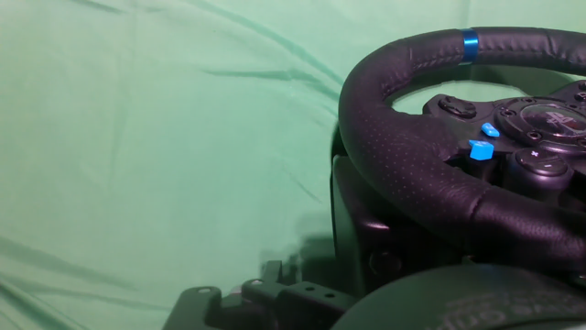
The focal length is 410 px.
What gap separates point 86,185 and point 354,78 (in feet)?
0.98

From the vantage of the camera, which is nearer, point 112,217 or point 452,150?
point 452,150

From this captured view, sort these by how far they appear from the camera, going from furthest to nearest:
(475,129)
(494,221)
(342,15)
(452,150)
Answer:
(342,15) → (475,129) → (452,150) → (494,221)

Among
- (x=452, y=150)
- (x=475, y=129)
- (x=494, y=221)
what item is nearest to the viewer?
(x=494, y=221)

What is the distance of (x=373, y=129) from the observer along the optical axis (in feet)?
0.78

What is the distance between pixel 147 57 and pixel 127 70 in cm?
2.4

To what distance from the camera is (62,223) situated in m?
0.42

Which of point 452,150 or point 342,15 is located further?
point 342,15

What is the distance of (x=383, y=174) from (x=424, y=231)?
0.10m

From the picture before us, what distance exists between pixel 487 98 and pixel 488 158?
207 mm

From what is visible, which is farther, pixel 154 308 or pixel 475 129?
pixel 154 308

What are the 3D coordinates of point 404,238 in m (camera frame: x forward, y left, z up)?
(0.295, -0.075, -0.051)

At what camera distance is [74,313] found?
42.0 centimetres

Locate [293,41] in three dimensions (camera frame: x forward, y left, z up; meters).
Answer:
(0.422, 0.006, 0.127)

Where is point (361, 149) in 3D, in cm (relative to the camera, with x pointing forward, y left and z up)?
(23.5, -3.5, 1.0)

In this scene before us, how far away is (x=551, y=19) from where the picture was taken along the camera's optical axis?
41.8 cm

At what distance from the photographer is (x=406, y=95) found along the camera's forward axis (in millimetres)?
421

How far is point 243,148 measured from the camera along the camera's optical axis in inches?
16.70

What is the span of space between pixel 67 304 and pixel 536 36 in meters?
0.51

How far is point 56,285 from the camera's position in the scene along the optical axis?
16.55 inches

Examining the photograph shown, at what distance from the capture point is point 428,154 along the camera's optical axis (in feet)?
0.71

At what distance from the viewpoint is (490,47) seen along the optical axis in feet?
1.17

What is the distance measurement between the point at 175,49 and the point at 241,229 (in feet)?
0.64
